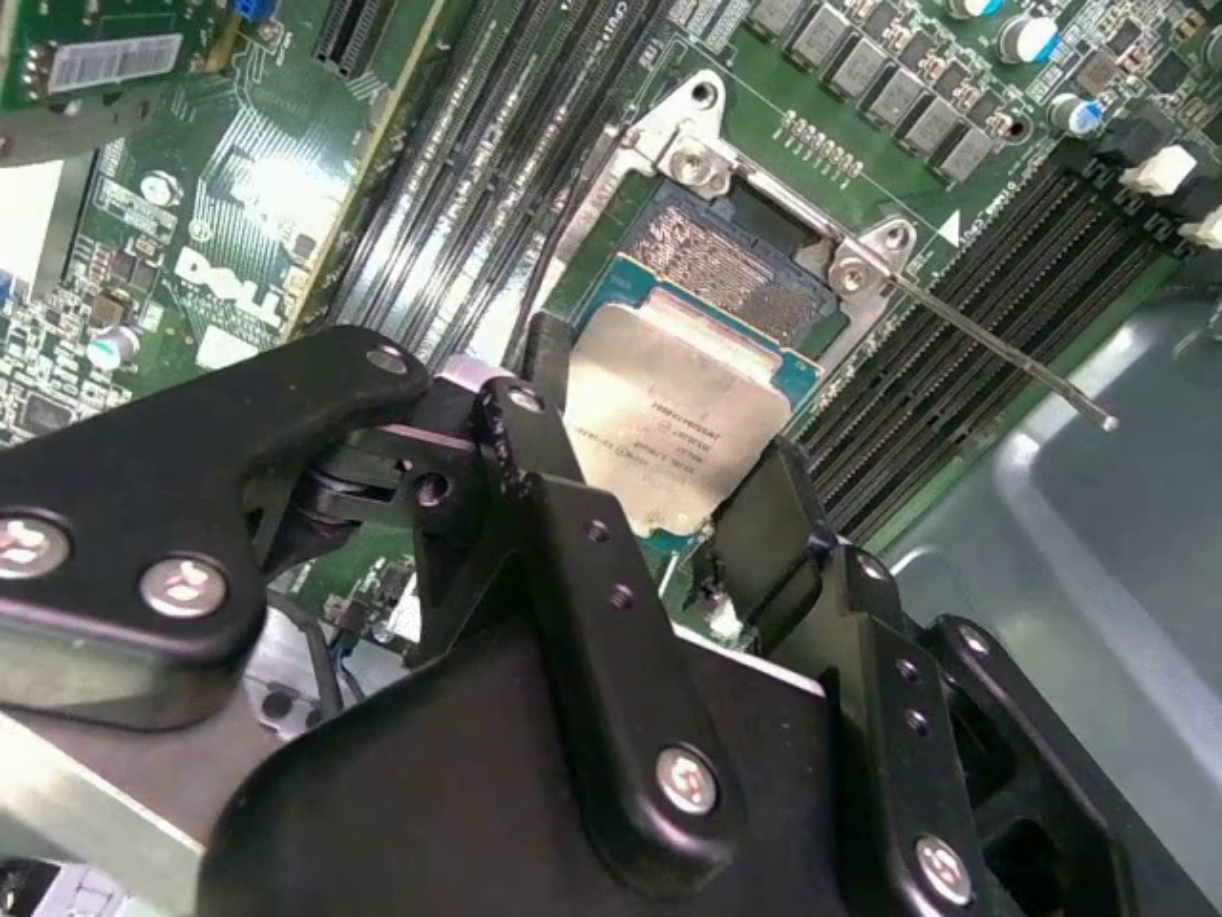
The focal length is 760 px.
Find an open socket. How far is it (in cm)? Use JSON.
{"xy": [736, 258], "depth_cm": 17.8}
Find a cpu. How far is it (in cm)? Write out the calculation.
Position in the image: (673, 426)
Edge pixels: (571, 358), (755, 463)
Size in pixels = √((755 - 571)² + (463 - 358)²) = 212 px
True size ≈ 4.2 cm
Depth = focal length · true size / size in pixels = 760 · 4.2 / 212 = 15.1 cm
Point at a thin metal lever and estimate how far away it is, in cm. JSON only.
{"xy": [993, 344], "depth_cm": 18.3}
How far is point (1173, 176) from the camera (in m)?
0.153
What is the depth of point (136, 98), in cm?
13.6
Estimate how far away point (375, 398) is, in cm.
9.6
